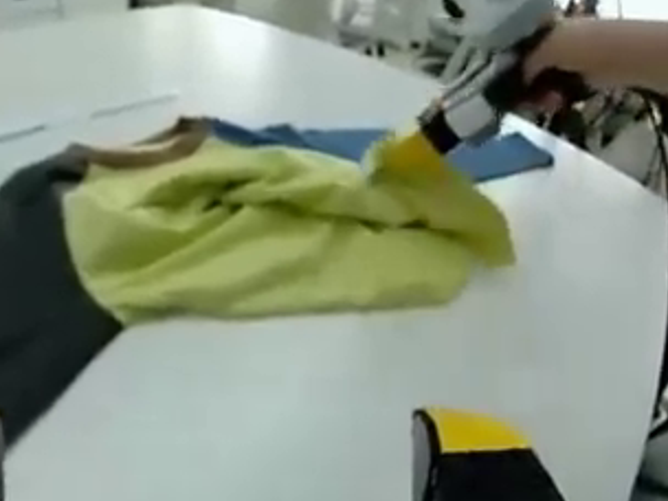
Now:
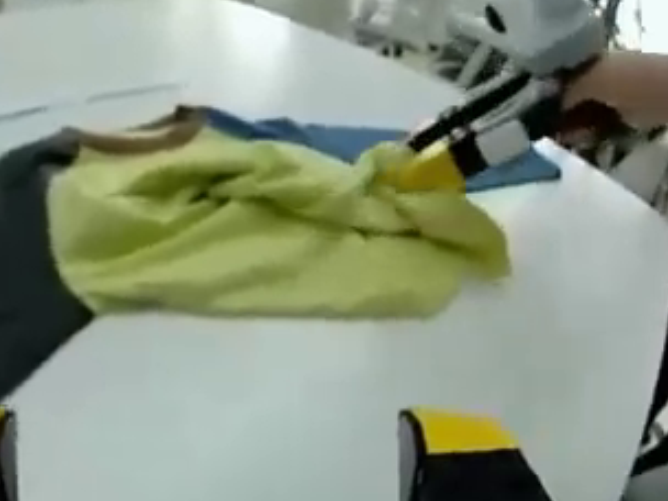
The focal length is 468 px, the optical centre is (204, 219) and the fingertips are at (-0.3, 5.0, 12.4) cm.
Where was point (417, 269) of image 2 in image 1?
[427, 259]
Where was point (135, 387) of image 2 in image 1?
[168, 393]
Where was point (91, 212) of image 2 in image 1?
[110, 225]
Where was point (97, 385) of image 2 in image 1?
[132, 394]
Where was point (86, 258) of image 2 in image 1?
[110, 270]
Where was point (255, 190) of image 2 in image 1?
[268, 193]
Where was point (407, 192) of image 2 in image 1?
[412, 186]
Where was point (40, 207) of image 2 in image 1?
[57, 224]
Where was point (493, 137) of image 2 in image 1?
[460, 113]
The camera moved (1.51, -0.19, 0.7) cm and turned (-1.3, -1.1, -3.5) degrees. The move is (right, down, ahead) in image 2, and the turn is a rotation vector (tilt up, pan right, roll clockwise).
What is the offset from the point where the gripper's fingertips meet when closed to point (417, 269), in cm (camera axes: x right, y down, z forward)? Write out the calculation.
Match in image 1: (427, 259)
Lens distortion: too large to triangulate
Depth ≈ 27.6 cm
Right of the camera ≈ 13.6 cm
Down from the camera ≈ 3.2 cm
Offset = (right, down, depth) - fingertips = (13.6, 3.2, 27.6) - (-0.3, 5.0, 12.4) = (13.9, -1.8, 15.2) cm
Would the fingertips close on that exact spot? no
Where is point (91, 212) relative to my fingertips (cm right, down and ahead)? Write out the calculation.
Match in image 1: (110, 225)
Lens distortion: small
Without the rotation = (110, 225) rotated by (1.3, 1.1, 3.5) degrees = (119, 209)
Disparity in x = 119 - 91 = 28 px
Pixels from centre = 119 - 204 = -85 px
Depth = (focal length * move right - pixels from centre * move ahead) / disparity = (468 * 1.51 - (-85) * 0.7) / 28 = (706.68 - (-59.5)) / 28 = 766.18 / 28 = 27.4 cm
Right of the camera ≈ -6.8 cm
Down from the camera ≈ -0.4 cm
Offset = (right, down, depth) - fingertips = (-6.8, -0.4, 27.4) - (-0.3, 5.0, 12.4) = (-6.5, -5.4, 15.0) cm
Would the fingertips close on that exact spot? no
